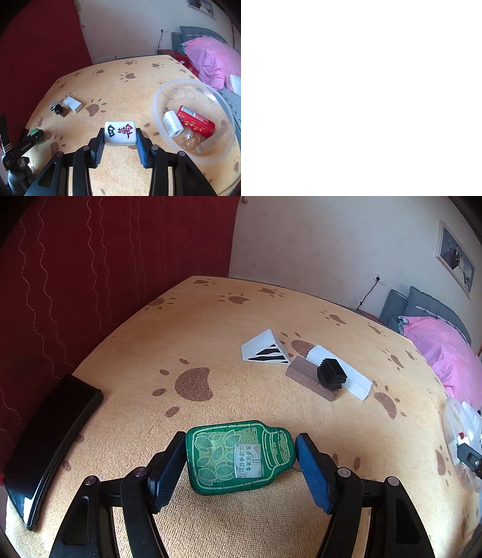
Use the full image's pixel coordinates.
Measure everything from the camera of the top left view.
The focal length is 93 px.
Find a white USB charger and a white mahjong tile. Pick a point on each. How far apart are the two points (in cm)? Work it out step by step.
White USB charger: at (172, 125), depth ≈ 13.8 cm
White mahjong tile: at (119, 133), depth ≈ 10.9 cm
Difference across the image ≈ 8.8 cm
Depth difference = 13.8 − 10.9 = 2.9 cm
Distance = √(difference across the image² + depth difference²) = √(8.8² + 2.9²) = 9.3 cm
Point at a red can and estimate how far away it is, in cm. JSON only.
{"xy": [196, 121], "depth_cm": 12.8}
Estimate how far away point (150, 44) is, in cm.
130.1
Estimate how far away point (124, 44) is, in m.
1.333
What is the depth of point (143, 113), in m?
0.204
